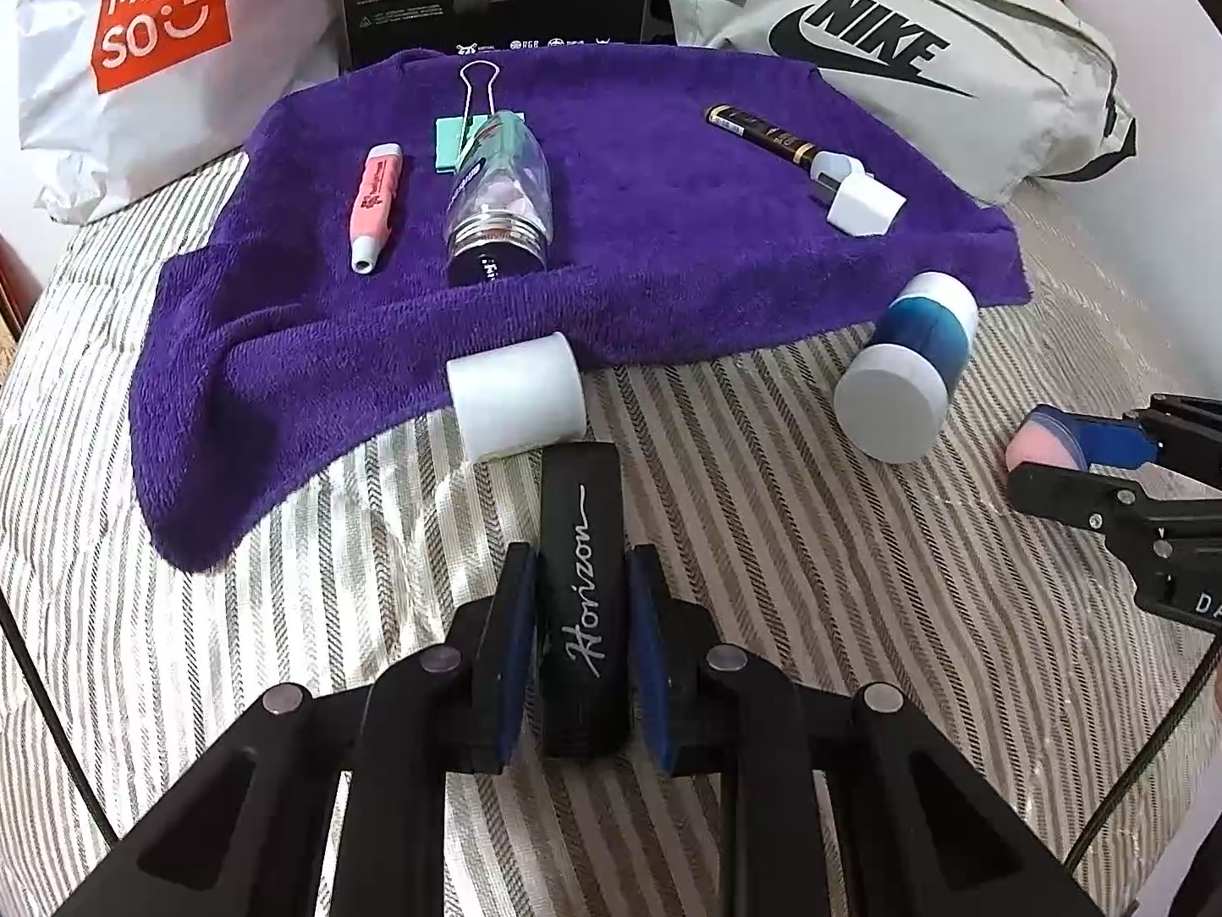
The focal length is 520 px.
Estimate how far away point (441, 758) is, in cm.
6.1
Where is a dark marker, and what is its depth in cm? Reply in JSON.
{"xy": [766, 137], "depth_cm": 24.2}
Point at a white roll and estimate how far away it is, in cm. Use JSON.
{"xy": [516, 391], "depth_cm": 12.4}
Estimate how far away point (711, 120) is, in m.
0.256
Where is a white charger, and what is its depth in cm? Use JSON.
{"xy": [863, 205], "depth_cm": 19.1}
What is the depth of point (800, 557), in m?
0.132
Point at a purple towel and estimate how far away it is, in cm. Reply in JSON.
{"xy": [673, 264], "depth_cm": 13.7}
